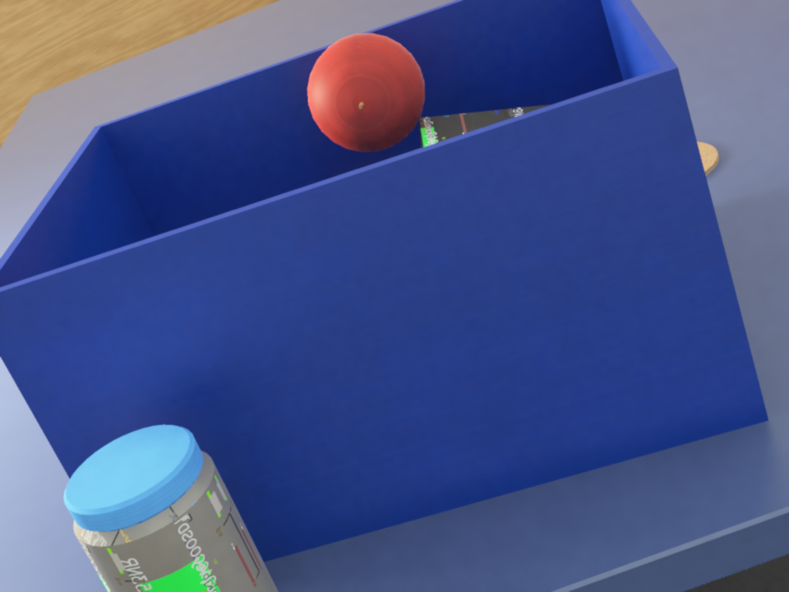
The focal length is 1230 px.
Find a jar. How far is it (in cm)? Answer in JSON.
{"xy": [162, 518], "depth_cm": 61.5}
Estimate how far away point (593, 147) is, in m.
0.633
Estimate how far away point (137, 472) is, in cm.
62.9
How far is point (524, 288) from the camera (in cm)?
66.9
